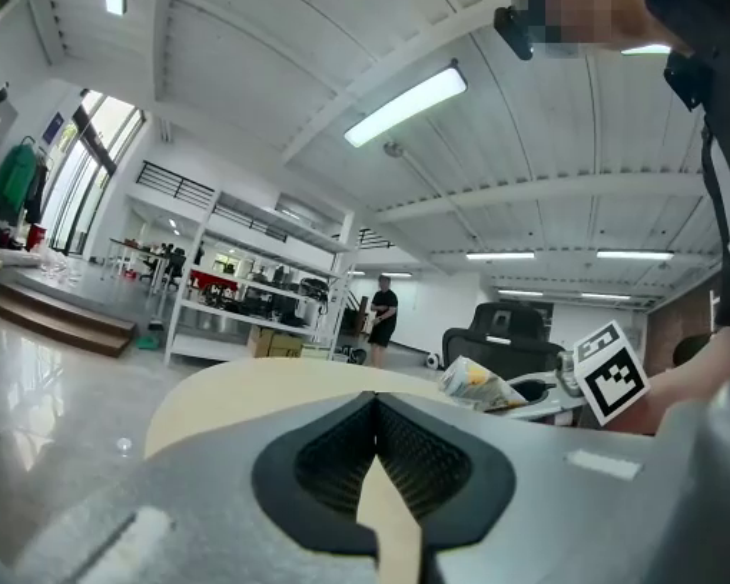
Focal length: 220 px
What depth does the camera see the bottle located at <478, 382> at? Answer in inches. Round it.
9 in

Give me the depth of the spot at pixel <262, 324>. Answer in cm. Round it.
221 cm

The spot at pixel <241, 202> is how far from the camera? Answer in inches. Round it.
81 in

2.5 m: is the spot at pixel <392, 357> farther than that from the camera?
Yep

